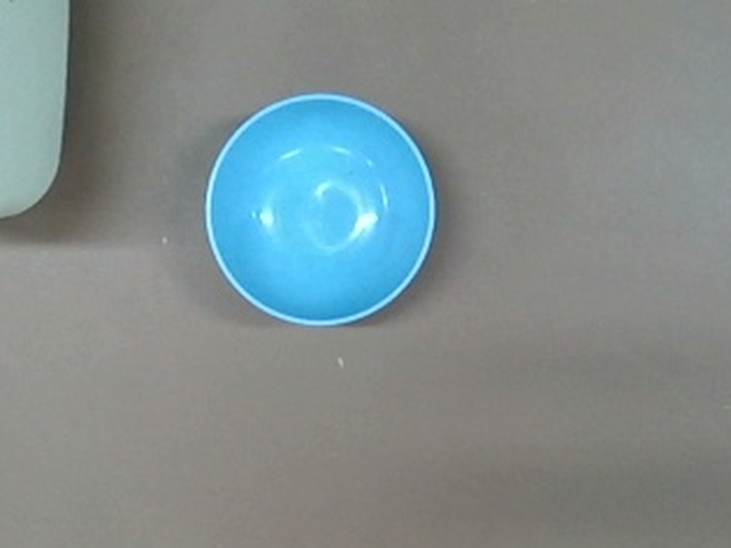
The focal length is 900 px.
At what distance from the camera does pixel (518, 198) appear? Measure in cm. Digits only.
59.2
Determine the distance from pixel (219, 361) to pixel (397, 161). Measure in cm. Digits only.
17.3
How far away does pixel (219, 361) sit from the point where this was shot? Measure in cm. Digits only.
58.9
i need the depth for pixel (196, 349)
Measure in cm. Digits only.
58.8
